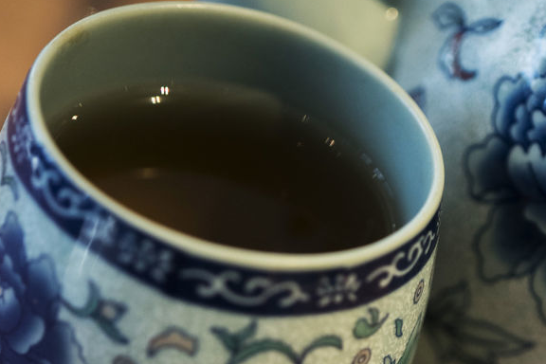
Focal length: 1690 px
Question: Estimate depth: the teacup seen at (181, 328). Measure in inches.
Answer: It's 8.2in away.

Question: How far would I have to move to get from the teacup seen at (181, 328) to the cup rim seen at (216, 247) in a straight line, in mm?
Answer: Estimated: 11mm.

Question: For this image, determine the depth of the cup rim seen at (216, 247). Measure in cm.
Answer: Depth: 20.4cm.

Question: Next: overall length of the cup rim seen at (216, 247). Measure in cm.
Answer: Roughly 5.4cm.

